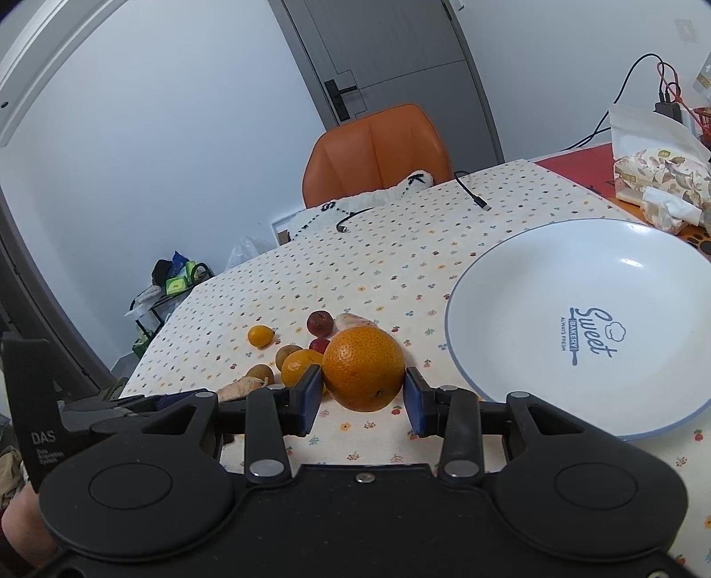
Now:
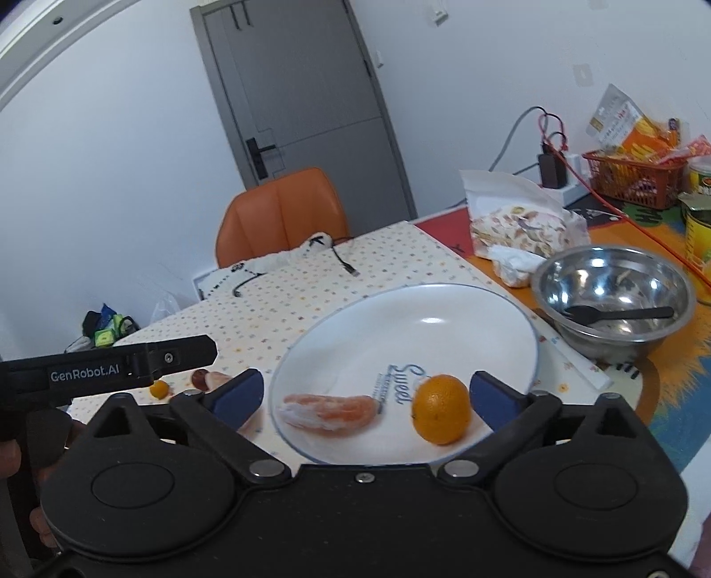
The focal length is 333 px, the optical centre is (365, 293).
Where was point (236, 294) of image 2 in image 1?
[341, 229]
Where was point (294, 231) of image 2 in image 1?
[390, 170]
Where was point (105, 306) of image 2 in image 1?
[176, 253]
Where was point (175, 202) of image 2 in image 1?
[251, 146]
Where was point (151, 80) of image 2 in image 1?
[215, 29]
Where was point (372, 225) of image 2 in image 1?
[459, 170]
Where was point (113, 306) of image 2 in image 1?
[185, 253]
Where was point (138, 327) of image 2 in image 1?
[212, 273]
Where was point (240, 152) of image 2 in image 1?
[318, 94]
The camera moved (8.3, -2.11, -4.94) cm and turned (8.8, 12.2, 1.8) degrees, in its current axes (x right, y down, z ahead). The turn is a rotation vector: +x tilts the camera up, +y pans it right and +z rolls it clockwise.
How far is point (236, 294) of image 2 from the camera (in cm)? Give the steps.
Same point in image 1: (341, 229)
Lens distortion: too large to triangulate
Depth by eye ≈ 58.8 cm
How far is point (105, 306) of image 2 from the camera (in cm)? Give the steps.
Same point in image 1: (176, 253)
Lens distortion: too large to triangulate
Depth by eye ≈ 157.1 cm
